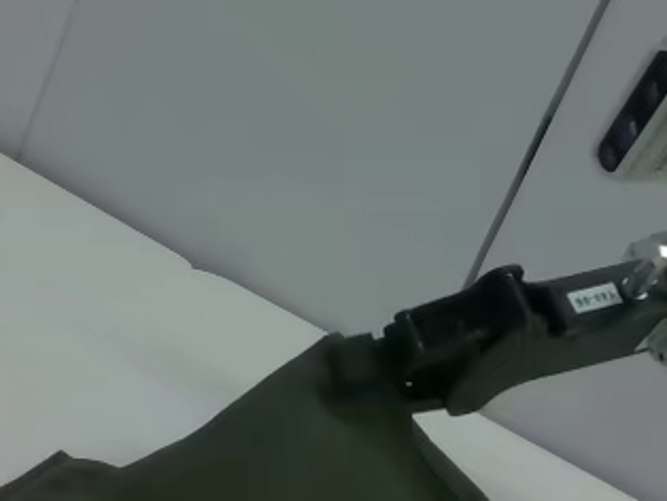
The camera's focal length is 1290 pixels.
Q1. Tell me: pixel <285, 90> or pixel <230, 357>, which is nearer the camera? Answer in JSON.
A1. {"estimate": "pixel <230, 357>"}

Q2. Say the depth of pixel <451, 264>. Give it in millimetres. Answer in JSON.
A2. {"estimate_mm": 893}

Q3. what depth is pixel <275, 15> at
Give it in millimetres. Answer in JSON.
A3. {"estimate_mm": 933}

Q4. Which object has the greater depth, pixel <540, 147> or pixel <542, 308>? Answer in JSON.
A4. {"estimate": "pixel <540, 147>"}

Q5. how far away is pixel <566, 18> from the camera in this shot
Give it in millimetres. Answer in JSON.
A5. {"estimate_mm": 862}

